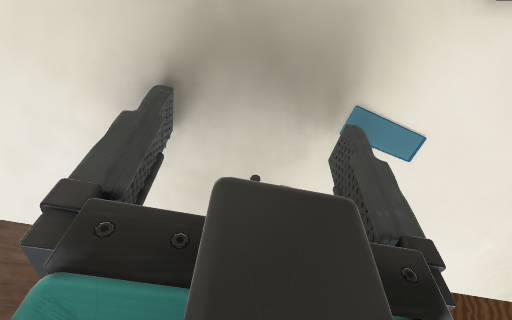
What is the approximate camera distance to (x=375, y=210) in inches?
4.18

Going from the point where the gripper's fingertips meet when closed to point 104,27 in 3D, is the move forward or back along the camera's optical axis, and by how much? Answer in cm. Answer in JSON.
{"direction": "back", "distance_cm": 2.4}

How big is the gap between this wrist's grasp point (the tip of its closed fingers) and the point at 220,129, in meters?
0.03

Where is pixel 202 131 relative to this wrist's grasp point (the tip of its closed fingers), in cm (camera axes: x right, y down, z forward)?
(-3.4, 0.2, 1.1)

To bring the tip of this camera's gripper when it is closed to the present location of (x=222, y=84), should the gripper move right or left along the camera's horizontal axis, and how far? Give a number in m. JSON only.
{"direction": "left", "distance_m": 0.020}

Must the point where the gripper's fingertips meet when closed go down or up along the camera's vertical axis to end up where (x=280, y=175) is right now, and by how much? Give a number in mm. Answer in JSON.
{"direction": "down", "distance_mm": 30}

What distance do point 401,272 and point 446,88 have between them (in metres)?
0.17

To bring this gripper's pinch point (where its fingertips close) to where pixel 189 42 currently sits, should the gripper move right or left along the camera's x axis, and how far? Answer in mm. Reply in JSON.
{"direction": "left", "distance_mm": 36}

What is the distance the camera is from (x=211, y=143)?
0.567 ft

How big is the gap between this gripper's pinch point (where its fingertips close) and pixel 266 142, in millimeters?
25

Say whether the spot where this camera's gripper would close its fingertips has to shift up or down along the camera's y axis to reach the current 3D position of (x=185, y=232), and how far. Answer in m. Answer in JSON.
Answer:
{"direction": "down", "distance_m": 0.037}

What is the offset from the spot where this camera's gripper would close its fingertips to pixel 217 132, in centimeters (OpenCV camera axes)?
(-2.5, 0.2, 1.3)

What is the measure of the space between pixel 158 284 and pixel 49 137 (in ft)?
0.44

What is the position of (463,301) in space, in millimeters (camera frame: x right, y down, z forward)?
(1007, 687, 1334)

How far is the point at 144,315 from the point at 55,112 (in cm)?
13.7

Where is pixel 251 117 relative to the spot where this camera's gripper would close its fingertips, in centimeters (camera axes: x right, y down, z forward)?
(-0.4, -0.7, 1.3)

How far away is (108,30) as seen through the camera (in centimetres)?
13.4

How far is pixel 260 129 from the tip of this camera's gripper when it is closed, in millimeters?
18

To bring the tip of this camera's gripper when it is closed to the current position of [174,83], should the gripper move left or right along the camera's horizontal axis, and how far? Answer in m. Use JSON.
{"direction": "left", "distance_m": 0.046}

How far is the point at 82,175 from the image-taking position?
0.09 meters
